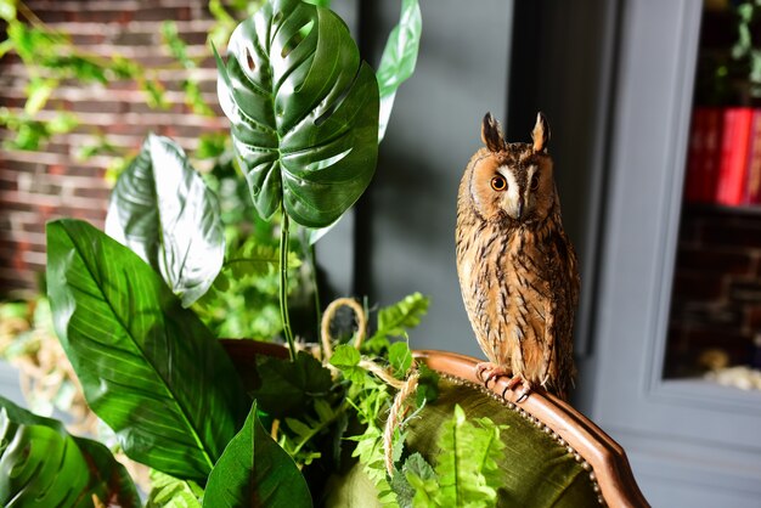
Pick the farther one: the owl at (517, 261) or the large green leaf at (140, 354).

The large green leaf.

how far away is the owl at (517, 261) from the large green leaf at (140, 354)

I'd say 46.3 cm.

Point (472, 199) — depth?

Estimated at 92.5 cm.

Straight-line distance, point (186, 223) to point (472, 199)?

They're about 43.9 cm apart.

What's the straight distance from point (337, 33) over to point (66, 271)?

That's roughly 40.8 cm.

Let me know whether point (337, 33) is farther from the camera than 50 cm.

Yes.

